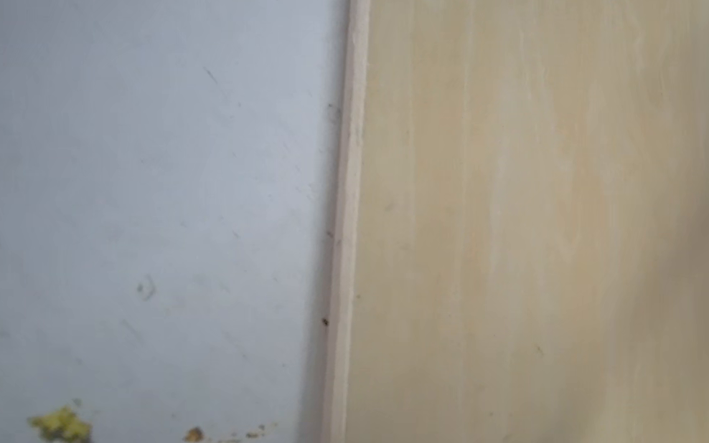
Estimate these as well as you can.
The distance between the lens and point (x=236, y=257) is 10.5 centimeters.
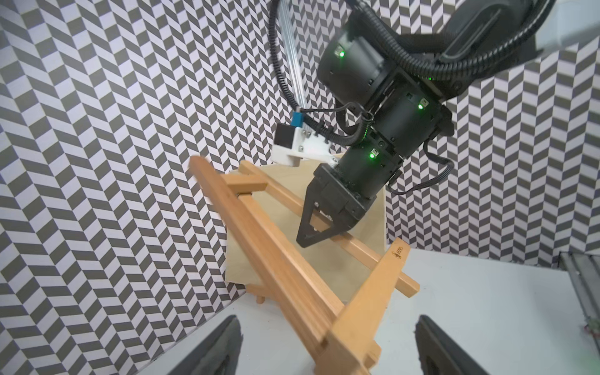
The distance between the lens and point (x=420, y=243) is 70.7 centimeters.
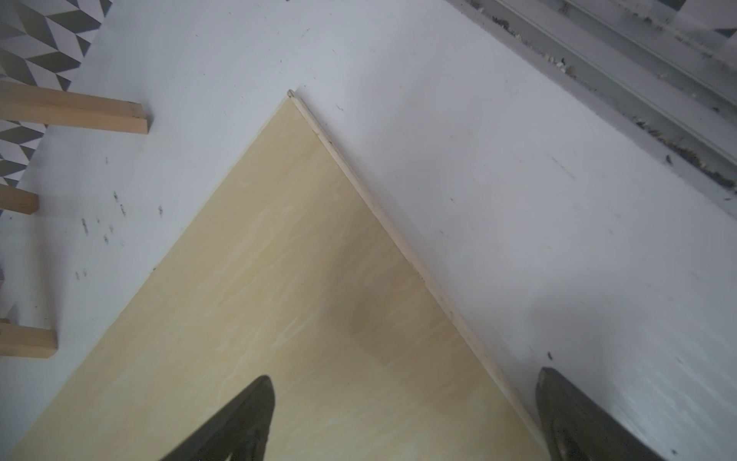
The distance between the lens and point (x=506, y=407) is 9.2 centimeters.
